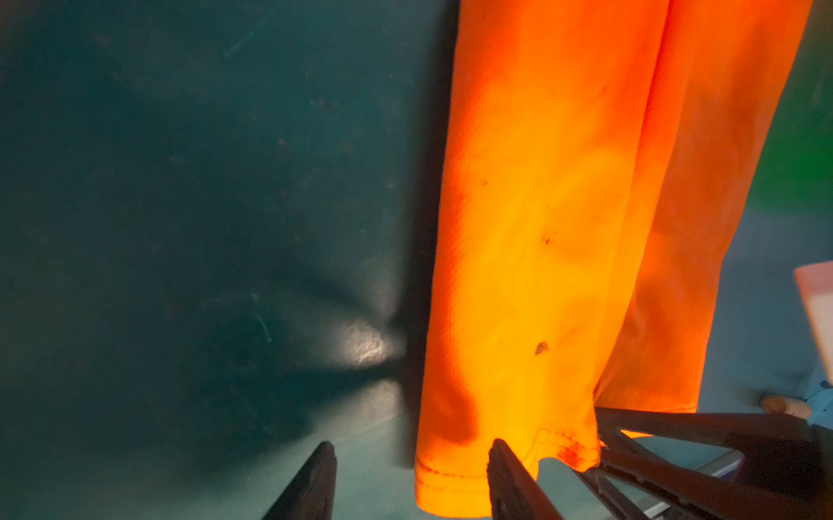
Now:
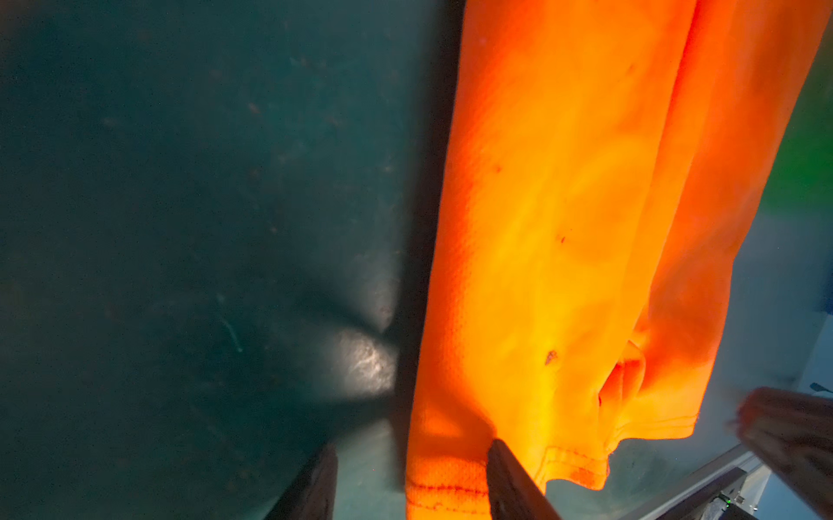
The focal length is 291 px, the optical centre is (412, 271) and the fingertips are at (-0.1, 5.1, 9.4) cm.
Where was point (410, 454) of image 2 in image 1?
[419, 440]
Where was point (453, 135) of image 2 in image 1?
[447, 156]
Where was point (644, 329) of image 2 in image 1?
[632, 324]
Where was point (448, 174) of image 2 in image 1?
[444, 189]
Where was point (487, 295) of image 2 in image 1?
[478, 292]
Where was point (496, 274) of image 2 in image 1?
[487, 273]
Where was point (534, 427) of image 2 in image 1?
[525, 411]
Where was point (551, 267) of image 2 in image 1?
[538, 266]
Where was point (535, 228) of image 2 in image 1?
[520, 232]
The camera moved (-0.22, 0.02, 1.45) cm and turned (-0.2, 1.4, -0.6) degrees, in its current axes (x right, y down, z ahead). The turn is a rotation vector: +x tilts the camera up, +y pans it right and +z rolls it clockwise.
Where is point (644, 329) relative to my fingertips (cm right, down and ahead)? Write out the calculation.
In image 1: (632, 324)
Lens distortion: small
With the camera's turn undone = (632, 324) rotated by (0.2, -1.4, 0.6) degrees = (620, 324)
Parallax in x = 620 - 644 = -24 px
Pixels from centre = 620 - 412 = 208 px
Depth = (focal length × move right - pixels from centre × move ahead) / parallax = (291 × (-0.22) - 208 × 1.45) / (-24) = (-64.02 - 301.6) / (-24) = -365.62 / (-24) = 15.2 cm
Right of the camera ≈ 12.2 cm
Down from the camera ≈ 2.8 cm
From the fingertips = (right, down, depth) - fingertips = (12.2, 2.8, 15.2) - (-0.1, 5.1, 9.4) = (12.3, -2.3, 5.8) cm
Between the fingers? no
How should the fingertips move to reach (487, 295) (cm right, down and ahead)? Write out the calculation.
In image 1: (478, 292)
Lens distortion: small
With the camera's turn undone = (478, 292) rotated by (0.2, -1.4, 0.6) degrees = (470, 292)
Parallax in x = 470 - 487 = -17 px
Pixels from centre = 470 - 412 = 58 px
Depth = (focal length × move right - pixels from centre × move ahead) / parallax = (291 × (-0.22) - 58 × 1.45) / (-17) = (-64.02 - 84.1) / (-17) = -148.12 / (-17) = 8.7 cm
Right of the camera = (x - centre x) × depth / focal length = (487 - 412) × 8.7 / 291 = 2.2 cm
Down from the camera = (y - centre y) × depth / focal length = (295 - 271) × 8.7 / 291 = 0.7 cm
From the fingertips = (right, down, depth) - fingertips = (2.2, 0.7, 8.7) - (-0.1, 5.1, 9.4) = (2.3, -4.4, -0.7) cm
Between the fingers? no
